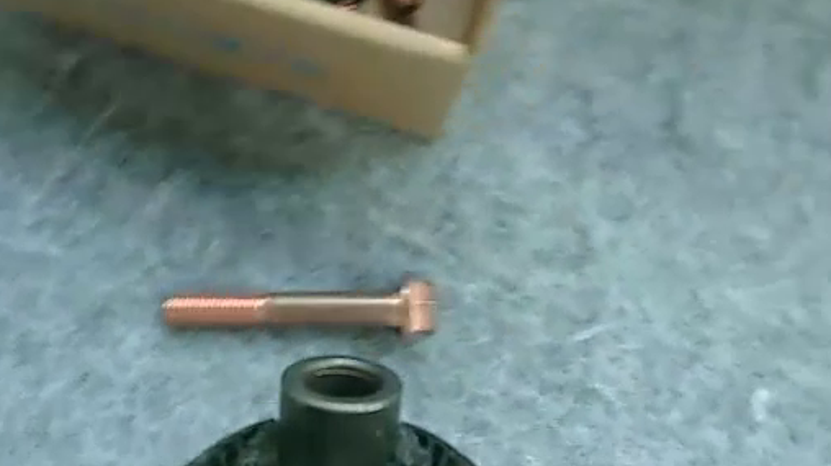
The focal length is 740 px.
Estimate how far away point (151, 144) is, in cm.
21.3
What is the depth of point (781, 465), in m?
0.21
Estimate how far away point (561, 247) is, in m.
0.21
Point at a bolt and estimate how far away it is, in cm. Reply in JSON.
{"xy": [409, 311], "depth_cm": 19.5}
